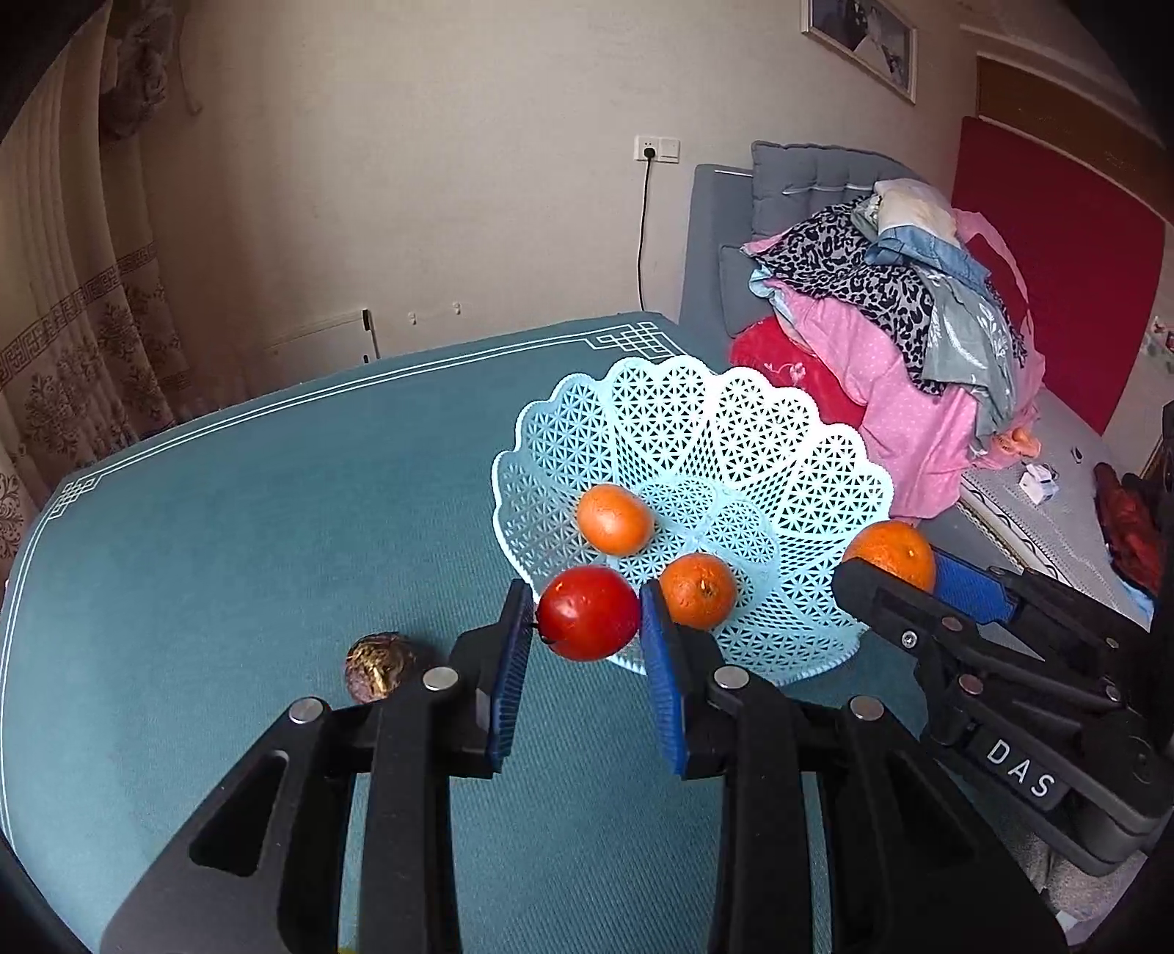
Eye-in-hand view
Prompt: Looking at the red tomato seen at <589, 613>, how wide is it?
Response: 27 millimeters

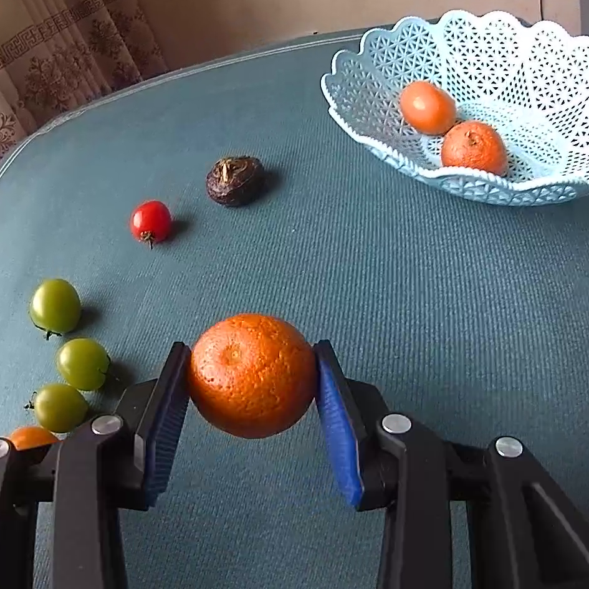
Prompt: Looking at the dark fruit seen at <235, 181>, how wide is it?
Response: 39 millimeters

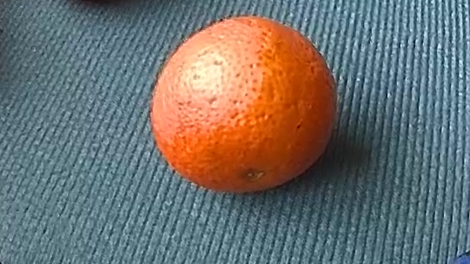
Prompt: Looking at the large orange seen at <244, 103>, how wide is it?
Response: 38 millimeters

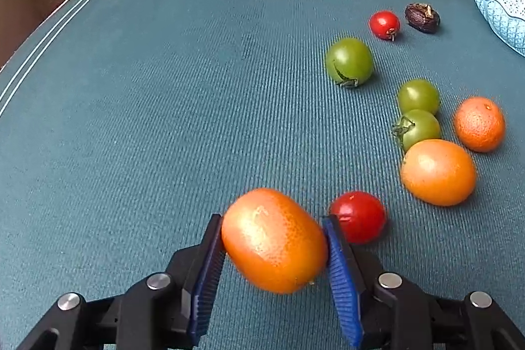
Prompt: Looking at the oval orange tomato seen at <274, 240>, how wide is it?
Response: 39 millimeters

